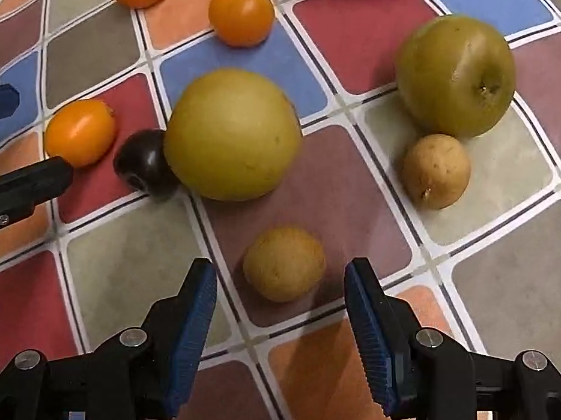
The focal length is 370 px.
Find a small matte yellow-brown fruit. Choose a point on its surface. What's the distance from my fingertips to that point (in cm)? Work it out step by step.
Where the fingertips would meet: pixel (283, 270), depth ~ 12.9 cm
Small matte yellow-brown fruit: pixel (282, 265), depth ~ 11.5 cm
Ahead = object depth - fingertip depth = 11.5 - 12.9 = -1.4 cm
Right of the fingertips ~ 0.0 cm
Down from the fingertips ~ -0.6 cm
Straight-line distance = sqrt(ahead**2 + right**2 + down**2) = sqrt((-1.4)**2 + 0.0**2 + (-0.6)**2) = 1.5 cm
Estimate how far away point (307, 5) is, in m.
0.183
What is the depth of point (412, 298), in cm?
12.6
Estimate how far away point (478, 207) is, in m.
0.134
